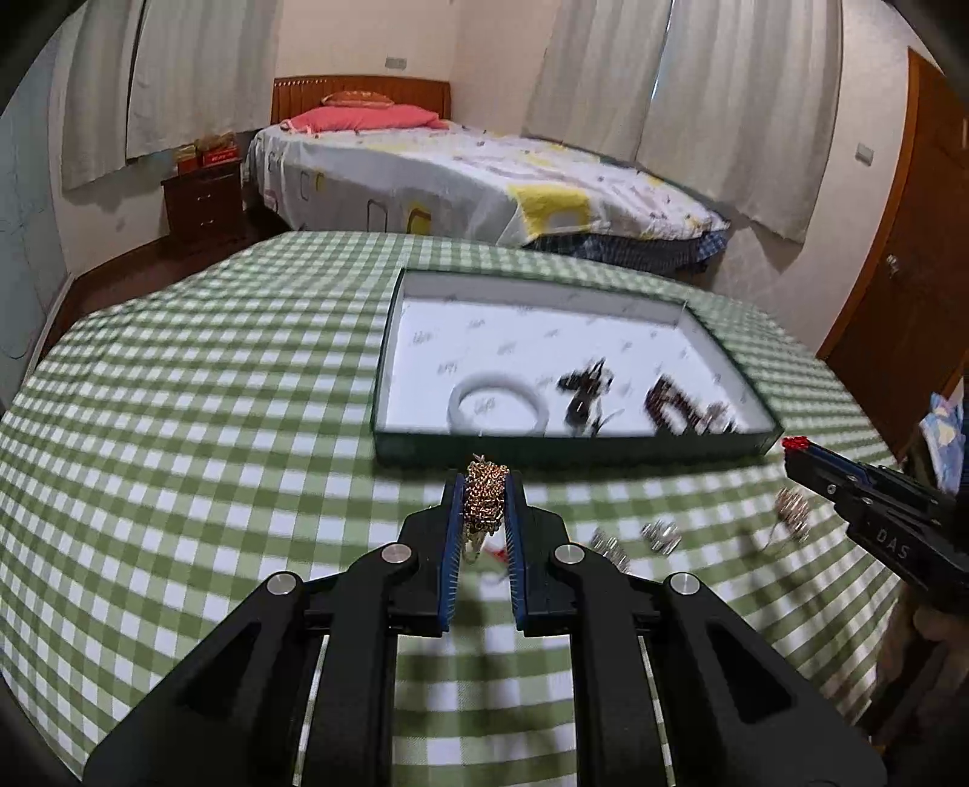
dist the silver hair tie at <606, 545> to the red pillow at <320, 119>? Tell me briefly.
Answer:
About 2217 mm, straight-line.
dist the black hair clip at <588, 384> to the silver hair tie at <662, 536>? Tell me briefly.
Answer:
About 135 mm.
